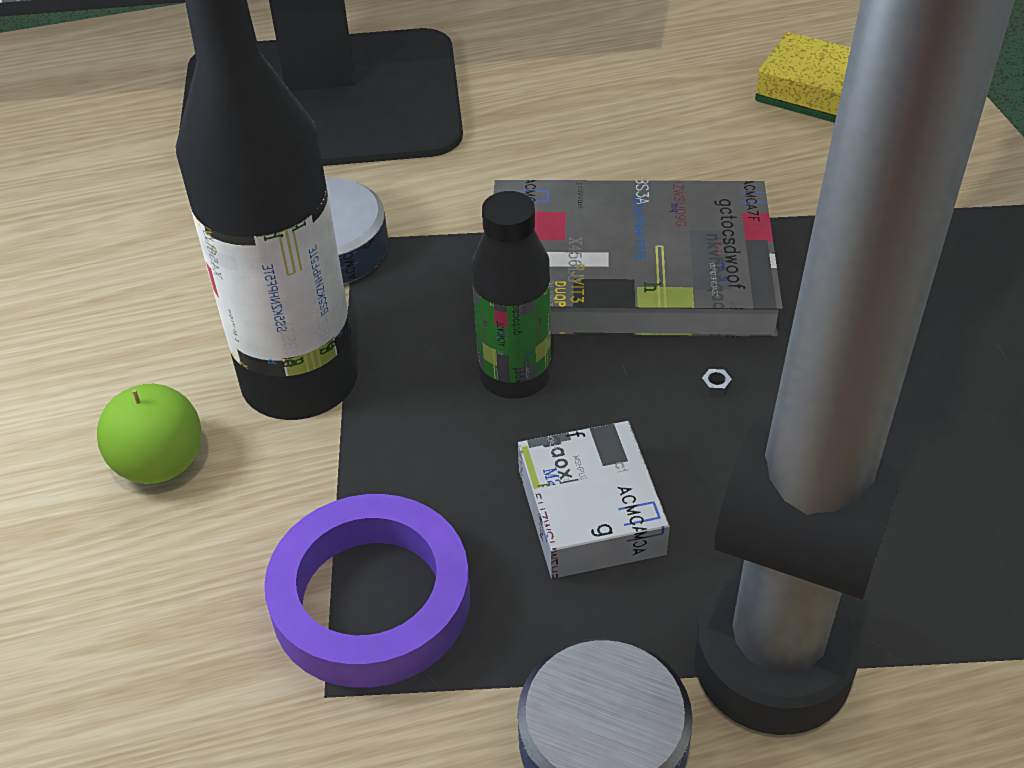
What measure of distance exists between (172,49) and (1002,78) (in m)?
1.960

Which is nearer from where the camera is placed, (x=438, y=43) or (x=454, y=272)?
(x=454, y=272)

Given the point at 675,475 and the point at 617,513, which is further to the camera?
the point at 675,475

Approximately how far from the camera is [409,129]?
988 mm

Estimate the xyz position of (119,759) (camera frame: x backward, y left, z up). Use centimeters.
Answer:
(-64.8, 19.9, -19.0)

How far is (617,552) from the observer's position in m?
0.709

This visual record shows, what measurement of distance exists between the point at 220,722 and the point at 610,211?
43.2 cm

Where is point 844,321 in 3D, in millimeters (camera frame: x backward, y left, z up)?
(-478, -124, 23)

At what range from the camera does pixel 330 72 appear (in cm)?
101.9

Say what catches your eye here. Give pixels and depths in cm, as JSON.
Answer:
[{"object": "box", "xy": [592, 499], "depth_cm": 71.6}, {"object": "book", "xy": [656, 256], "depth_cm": 85.6}]

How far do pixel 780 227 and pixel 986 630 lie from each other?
1.111ft

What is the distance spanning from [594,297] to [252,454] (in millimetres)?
239

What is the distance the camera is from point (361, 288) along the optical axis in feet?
2.890

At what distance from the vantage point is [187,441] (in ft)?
2.449

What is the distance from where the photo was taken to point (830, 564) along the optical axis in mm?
545

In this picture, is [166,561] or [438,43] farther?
[438,43]

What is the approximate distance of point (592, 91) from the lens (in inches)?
40.64

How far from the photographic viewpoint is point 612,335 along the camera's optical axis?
84.3 centimetres
